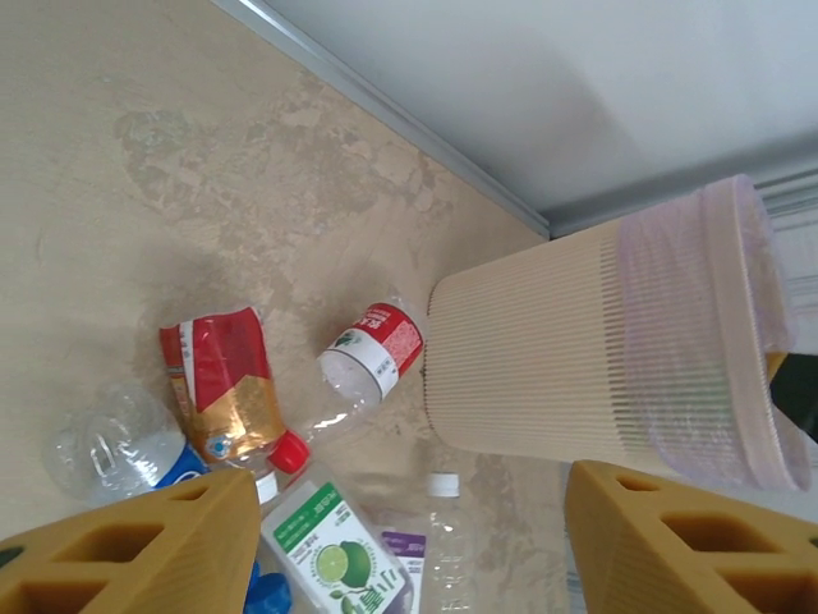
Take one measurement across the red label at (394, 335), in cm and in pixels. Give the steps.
True size ≈ 5.8 cm
Opposite edges: (368, 309), (416, 357)
Size in pixels = √((416 - 368)² + (357 - 309)²) = 68 px
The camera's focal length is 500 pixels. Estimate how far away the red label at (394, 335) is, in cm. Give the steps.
Distance = focal length · true size / size in pixels = 500 · 5.8 / 68 = 42.6 cm
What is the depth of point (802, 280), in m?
0.655
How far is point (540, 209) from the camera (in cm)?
91.9
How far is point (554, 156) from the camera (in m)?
0.768
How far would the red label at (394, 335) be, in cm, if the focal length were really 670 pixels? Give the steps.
Distance = focal length · true size / size in pixels = 670 · 5.8 / 68 = 57.1 cm
